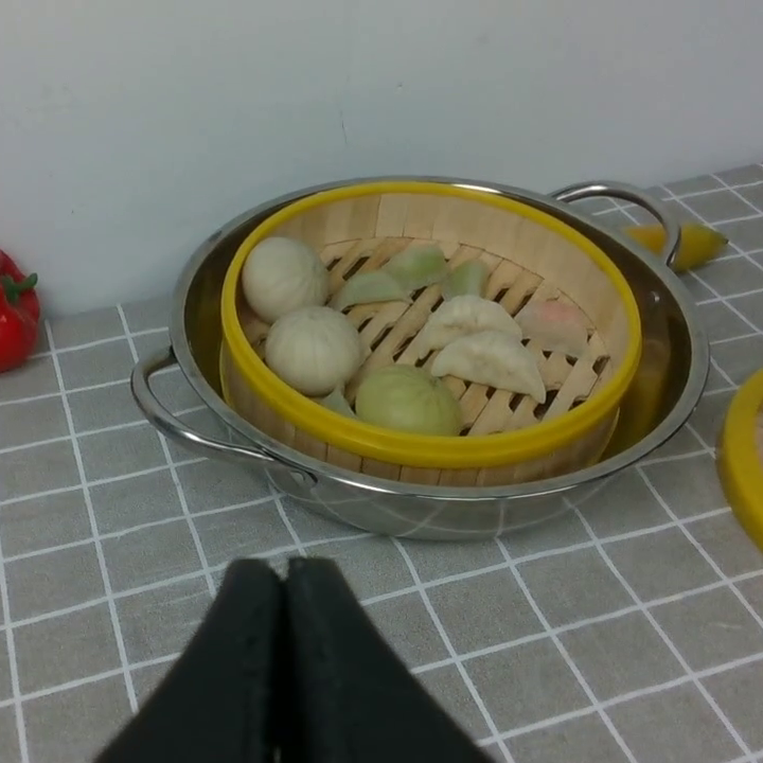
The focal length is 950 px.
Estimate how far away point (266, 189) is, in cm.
61.3
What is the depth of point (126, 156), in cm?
56.5
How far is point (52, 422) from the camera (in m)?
0.537
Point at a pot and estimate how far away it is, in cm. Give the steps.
Location: (402, 510)
Edge pixels: (164, 349), (708, 367)
Size in pixels = √((708 − 164)² + (367 − 349)²) = 544 px
Physical size ≈ 26.1 cm
Distance = focal length × physical size ÷ size in pixels = 950 × 26.1 ÷ 544 = 45.6 cm
